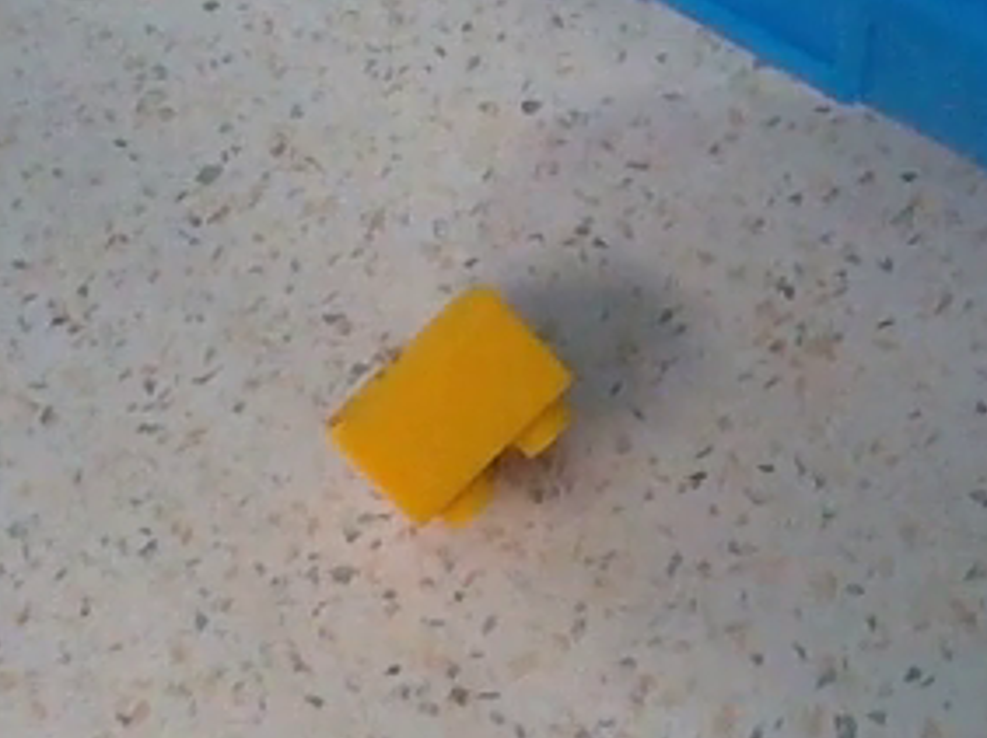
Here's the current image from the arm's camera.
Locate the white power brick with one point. The camera can't see the white power brick from here.
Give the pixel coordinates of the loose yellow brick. column 449, row 403
